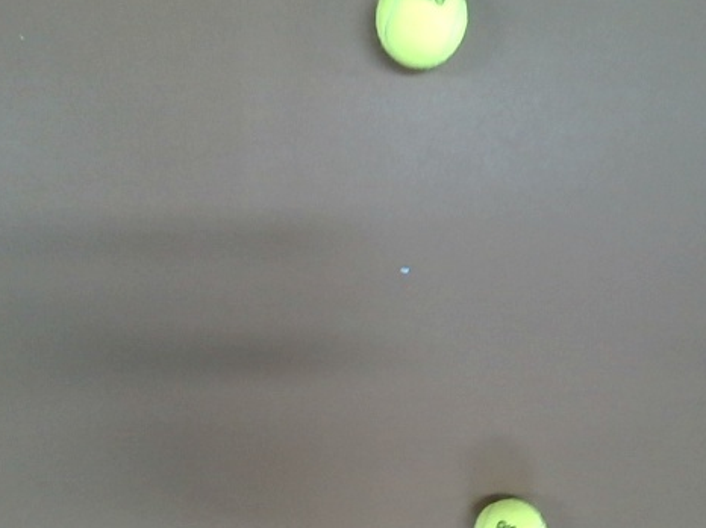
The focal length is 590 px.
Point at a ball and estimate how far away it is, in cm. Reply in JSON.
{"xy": [421, 9], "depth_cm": 41.0}
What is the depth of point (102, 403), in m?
0.56
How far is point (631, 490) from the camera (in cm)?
59.2
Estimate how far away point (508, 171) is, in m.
0.50
